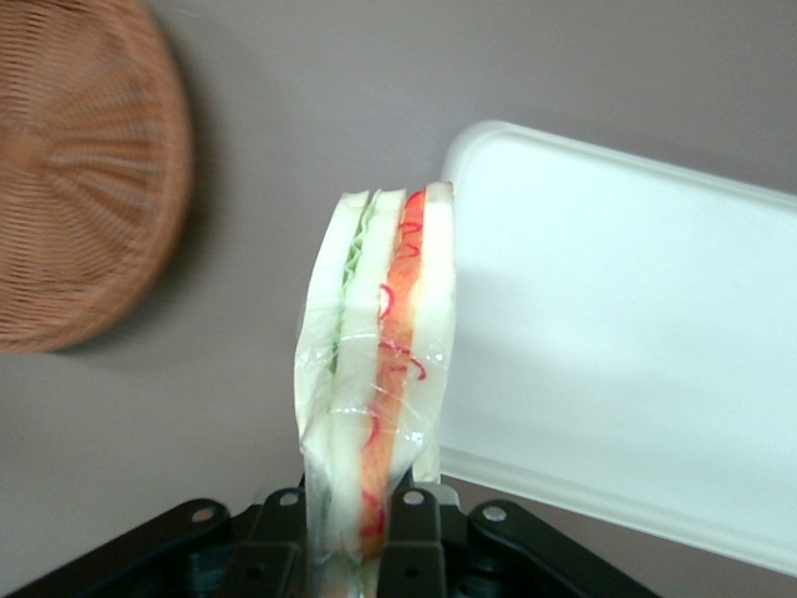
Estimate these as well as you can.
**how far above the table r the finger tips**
I'd estimate 21.5 centimeters.

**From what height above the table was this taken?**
It's 36.8 centimeters up.

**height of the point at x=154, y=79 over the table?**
It's 6.2 centimeters up.

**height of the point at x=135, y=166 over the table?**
Its height is 1.5 centimeters.

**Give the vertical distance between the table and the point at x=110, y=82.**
Its height is 1.6 centimeters.

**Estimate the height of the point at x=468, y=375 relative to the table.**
Its height is 0.0 centimeters.

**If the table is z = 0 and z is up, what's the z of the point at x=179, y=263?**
Its height is 0.0 centimeters.

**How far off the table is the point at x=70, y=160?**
Its height is 1.5 centimeters.

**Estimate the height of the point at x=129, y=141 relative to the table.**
Its height is 1.5 centimeters.

